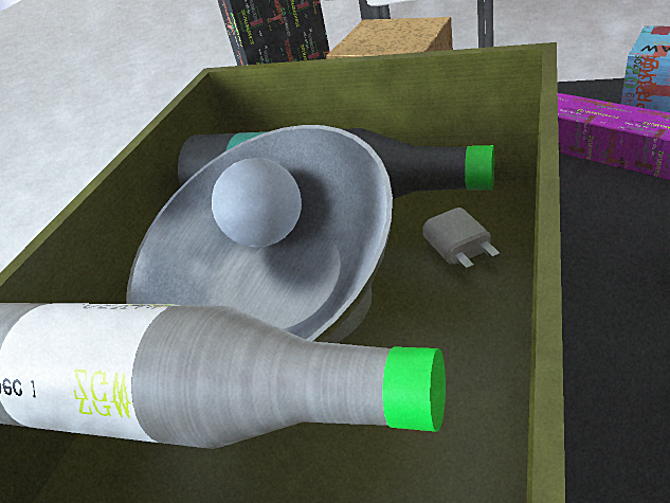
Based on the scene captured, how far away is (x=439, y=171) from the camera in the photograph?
1.252 ft

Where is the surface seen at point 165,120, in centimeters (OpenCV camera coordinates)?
(-13.5, -10.4, 44.9)

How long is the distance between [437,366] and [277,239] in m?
0.172

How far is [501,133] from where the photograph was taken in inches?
18.44

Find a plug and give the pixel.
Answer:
[458, 237]

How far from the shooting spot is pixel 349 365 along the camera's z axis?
210mm

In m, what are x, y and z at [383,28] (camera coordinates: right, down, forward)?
(0.049, -0.227, 0.572)

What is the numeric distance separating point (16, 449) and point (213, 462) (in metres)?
0.113

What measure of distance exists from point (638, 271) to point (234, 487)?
30.3 centimetres

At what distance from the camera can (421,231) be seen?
466 millimetres

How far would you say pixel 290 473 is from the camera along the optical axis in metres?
0.324

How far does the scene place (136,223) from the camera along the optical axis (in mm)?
420

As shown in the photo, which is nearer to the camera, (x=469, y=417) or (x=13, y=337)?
(x=13, y=337)

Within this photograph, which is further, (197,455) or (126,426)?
(197,455)

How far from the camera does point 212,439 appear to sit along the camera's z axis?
0.225 m

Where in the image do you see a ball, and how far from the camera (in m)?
(256, 202), 0.334 m

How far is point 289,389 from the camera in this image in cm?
21.4

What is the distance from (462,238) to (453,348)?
89 mm

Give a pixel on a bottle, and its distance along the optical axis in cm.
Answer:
(198, 375), 21.6 cm

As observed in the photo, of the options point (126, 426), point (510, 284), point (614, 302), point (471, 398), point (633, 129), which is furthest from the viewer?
point (633, 129)

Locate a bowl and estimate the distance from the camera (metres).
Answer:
(287, 268), 0.364 metres
